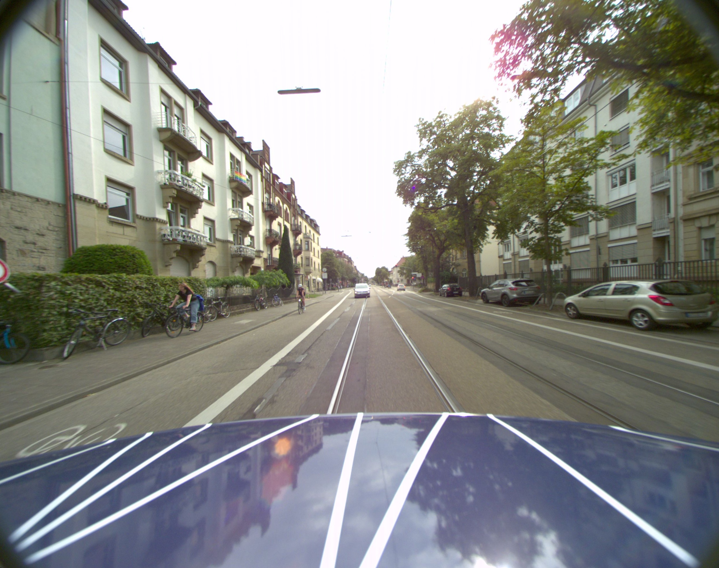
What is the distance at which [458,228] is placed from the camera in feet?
72.4

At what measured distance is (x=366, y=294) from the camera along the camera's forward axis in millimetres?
29767

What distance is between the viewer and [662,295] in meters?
7.05

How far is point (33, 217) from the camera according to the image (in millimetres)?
9893

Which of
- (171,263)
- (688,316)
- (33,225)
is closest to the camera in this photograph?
(688,316)

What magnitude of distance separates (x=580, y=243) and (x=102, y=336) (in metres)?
31.5

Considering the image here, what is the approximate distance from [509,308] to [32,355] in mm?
18379

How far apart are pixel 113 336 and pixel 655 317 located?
583 inches

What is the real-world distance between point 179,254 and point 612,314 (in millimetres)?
22399

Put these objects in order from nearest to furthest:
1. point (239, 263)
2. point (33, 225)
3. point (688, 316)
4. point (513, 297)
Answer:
point (688, 316)
point (33, 225)
point (513, 297)
point (239, 263)

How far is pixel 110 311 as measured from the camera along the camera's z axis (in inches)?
273

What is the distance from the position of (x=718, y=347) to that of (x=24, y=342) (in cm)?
1563

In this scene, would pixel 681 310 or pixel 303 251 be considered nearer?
pixel 681 310

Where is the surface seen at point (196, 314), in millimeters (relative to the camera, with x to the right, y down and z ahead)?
(-5521, 913, 8478)

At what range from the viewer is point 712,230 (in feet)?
45.8

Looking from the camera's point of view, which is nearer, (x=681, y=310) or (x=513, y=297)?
(x=681, y=310)

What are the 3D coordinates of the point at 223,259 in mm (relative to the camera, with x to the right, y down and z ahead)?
(-12341, -2488, 22661)

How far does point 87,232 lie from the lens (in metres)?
11.6

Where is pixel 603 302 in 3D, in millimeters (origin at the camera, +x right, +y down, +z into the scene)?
(8183, 514, 8508)

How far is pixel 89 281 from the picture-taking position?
664 centimetres

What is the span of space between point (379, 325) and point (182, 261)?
15486 millimetres

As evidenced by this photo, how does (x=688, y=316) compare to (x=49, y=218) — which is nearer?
(x=688, y=316)

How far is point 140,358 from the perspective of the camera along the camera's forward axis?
618 centimetres
